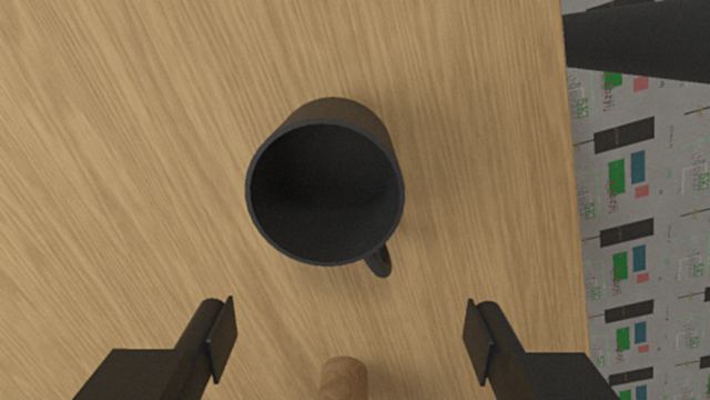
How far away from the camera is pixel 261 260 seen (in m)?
0.319

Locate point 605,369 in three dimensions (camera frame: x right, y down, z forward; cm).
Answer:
(81.3, 55.0, 118.6)

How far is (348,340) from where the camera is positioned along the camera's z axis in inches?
13.92

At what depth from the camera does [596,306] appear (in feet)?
3.567

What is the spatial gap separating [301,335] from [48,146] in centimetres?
26.2

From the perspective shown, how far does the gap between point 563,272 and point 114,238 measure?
389 mm

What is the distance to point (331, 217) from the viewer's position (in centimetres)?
28.3

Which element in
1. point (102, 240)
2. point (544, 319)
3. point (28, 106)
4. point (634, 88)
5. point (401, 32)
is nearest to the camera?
point (401, 32)

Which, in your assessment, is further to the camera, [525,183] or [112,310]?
[112,310]

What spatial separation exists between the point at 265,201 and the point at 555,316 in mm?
285

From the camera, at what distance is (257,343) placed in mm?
357

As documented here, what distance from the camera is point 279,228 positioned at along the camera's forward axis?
0.771ft

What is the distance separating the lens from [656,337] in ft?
3.708

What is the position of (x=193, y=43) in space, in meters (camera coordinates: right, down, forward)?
(-0.111, -0.107, 0.251)

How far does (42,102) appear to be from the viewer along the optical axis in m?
0.268

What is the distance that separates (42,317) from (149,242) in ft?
0.480

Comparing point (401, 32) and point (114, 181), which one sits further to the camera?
point (114, 181)

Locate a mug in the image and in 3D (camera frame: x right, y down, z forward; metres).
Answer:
(327, 187), at (-0.021, -0.010, 0.287)
